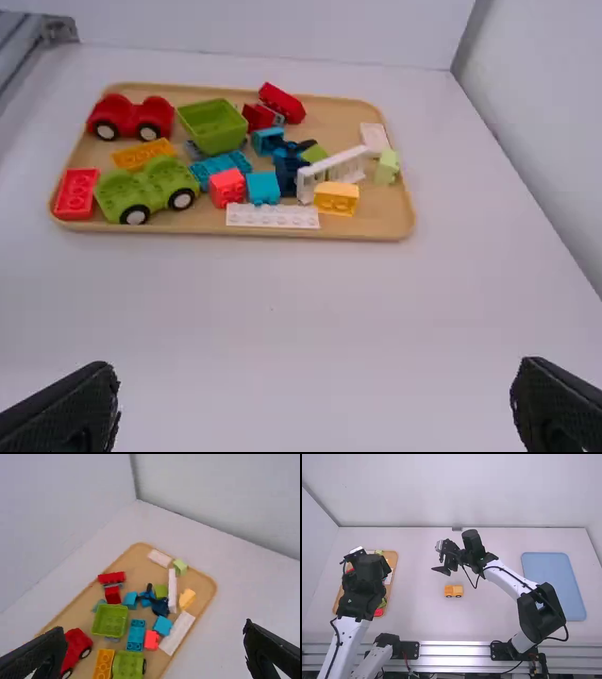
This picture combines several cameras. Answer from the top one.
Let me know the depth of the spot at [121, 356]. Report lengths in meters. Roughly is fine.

approx. 0.33 m

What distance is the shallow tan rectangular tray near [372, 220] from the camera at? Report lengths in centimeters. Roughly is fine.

approx. 46 cm

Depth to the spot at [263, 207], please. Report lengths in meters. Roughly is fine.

approx. 0.44 m

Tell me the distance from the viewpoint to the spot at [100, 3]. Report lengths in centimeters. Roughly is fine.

approx. 62 cm

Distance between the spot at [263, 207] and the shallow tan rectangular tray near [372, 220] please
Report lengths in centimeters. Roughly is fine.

approx. 12 cm

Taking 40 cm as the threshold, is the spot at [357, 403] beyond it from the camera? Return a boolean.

false

